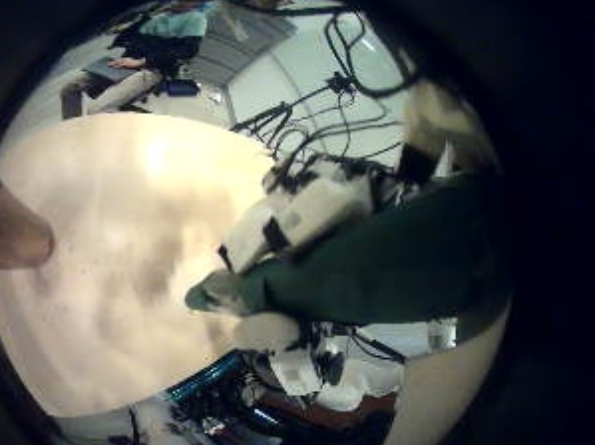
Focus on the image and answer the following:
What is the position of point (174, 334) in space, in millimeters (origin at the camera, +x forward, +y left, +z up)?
(192, 262, -254)

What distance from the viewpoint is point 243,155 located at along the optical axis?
544 millimetres

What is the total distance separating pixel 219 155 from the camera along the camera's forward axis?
44.0 centimetres

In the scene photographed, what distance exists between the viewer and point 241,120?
4.684 ft

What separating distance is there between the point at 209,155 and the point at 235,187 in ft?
0.443

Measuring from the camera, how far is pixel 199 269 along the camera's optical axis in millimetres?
301

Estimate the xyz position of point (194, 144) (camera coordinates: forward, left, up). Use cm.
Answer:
(35.8, 28.3, 25.8)

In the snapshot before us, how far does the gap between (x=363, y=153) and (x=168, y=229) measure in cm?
112.5

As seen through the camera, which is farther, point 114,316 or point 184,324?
point 184,324

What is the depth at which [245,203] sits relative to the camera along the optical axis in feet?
1.640

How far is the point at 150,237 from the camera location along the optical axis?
8.29 inches

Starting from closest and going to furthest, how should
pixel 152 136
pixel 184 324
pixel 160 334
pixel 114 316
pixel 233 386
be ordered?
pixel 114 316
pixel 160 334
pixel 184 324
pixel 152 136
pixel 233 386

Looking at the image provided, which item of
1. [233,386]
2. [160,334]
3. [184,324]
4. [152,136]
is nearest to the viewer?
[160,334]

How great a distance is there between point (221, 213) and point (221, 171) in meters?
0.145

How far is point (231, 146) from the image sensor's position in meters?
0.500

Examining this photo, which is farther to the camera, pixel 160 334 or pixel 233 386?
pixel 233 386

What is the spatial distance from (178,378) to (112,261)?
340 mm

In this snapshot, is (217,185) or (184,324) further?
(217,185)

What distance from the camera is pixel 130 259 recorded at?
161 mm

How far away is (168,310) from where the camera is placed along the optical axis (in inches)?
7.91

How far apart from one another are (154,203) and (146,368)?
399 mm

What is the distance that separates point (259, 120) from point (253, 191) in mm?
540

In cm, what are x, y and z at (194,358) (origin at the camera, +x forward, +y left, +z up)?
(20.9, 23.4, -34.7)
